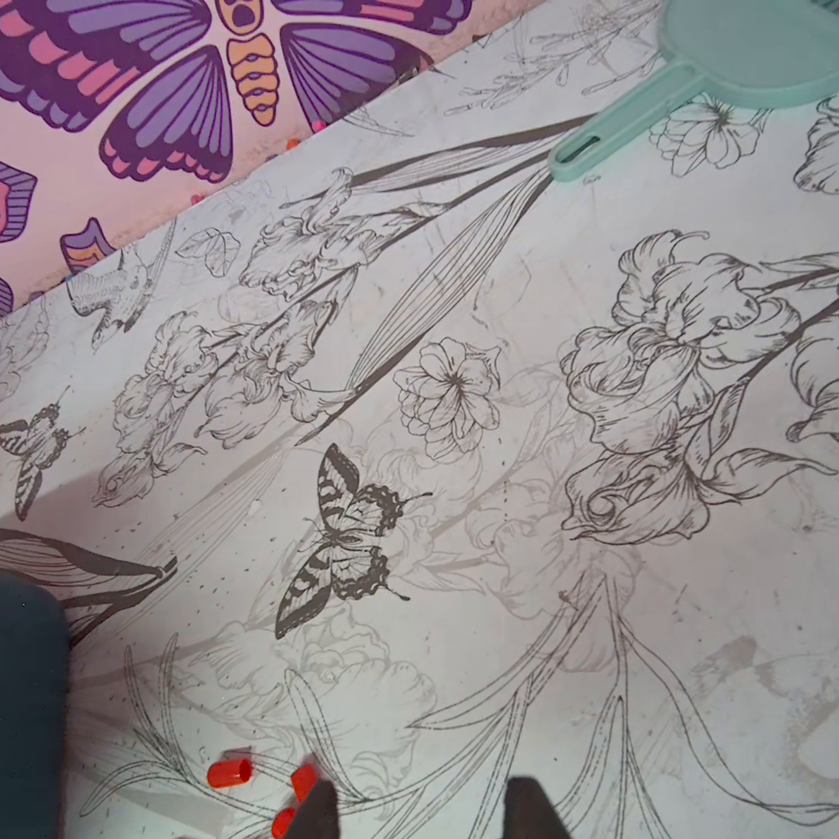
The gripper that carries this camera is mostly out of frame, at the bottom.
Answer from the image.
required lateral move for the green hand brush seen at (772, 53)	right
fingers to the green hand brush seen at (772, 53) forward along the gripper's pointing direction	26 centimeters
